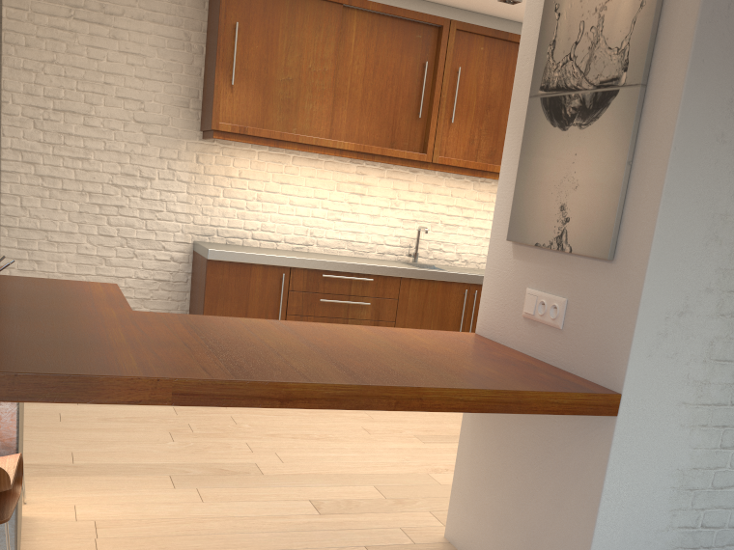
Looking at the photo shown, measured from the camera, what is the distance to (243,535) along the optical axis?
336cm

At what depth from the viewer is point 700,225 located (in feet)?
8.49

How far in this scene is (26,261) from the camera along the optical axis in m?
6.13

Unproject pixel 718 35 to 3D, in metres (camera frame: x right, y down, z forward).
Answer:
(1.00, -0.67, 2.51)

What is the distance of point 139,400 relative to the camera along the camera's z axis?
6.78 feet

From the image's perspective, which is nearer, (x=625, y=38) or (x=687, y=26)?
(x=687, y=26)

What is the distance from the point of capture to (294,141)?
6.23m

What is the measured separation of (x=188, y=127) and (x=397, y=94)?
1.55 meters

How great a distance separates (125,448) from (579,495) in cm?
252

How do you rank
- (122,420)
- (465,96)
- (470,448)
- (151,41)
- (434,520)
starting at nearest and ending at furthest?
1. (470,448)
2. (434,520)
3. (122,420)
4. (151,41)
5. (465,96)

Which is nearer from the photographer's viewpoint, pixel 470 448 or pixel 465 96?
pixel 470 448

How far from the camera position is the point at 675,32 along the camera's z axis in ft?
8.40

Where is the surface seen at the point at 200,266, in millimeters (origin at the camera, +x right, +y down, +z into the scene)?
(-1202, -50, 6204)

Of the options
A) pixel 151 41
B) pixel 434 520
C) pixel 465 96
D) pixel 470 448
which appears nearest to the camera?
pixel 470 448

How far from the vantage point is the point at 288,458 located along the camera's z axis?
174 inches

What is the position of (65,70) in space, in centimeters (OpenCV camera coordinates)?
(-205, -136, 609)

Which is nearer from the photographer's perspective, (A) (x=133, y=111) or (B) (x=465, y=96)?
(A) (x=133, y=111)

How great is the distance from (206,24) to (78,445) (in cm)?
338

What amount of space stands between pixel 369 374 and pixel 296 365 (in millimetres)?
213

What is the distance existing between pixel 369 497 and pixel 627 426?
171 cm

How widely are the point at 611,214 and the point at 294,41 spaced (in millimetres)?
3962

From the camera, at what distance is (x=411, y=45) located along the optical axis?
652 centimetres

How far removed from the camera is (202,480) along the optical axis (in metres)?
3.95
